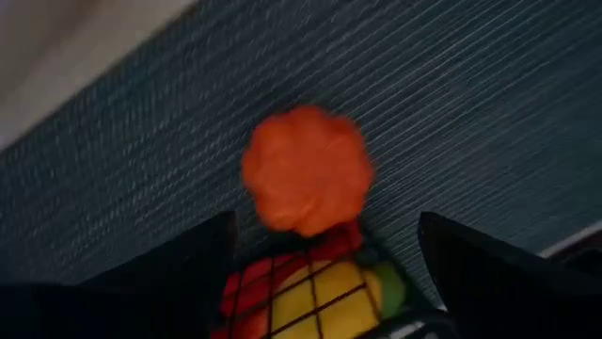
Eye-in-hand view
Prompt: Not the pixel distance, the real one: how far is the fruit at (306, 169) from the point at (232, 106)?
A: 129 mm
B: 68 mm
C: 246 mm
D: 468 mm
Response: B

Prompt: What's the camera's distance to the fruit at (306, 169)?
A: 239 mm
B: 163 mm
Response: B

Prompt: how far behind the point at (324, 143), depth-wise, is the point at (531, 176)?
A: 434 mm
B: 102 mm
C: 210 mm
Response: B

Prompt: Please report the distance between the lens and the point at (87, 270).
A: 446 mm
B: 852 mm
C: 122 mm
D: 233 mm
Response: D

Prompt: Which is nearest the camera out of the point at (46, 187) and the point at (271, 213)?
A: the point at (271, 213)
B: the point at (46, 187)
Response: A

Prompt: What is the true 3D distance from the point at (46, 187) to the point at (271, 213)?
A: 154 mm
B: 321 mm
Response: A

